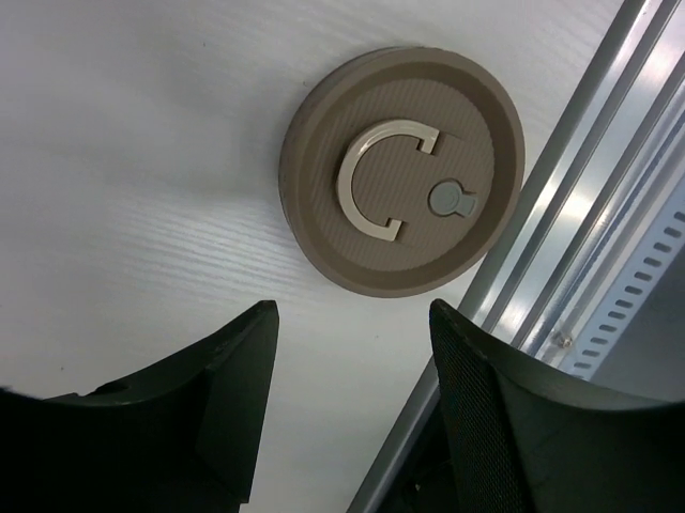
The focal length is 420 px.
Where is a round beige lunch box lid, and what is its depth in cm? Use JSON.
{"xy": [400, 173], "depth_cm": 18.5}
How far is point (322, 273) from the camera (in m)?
0.19
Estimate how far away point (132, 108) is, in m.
0.16
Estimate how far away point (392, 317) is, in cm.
24.1
